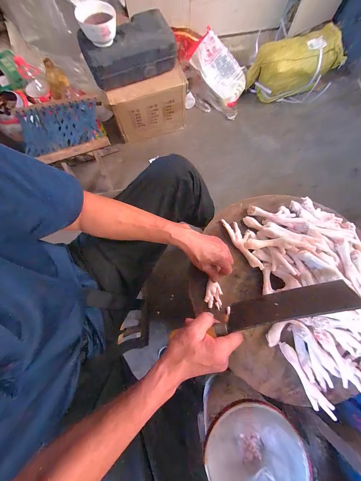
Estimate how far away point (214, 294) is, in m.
0.397
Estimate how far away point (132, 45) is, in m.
0.621
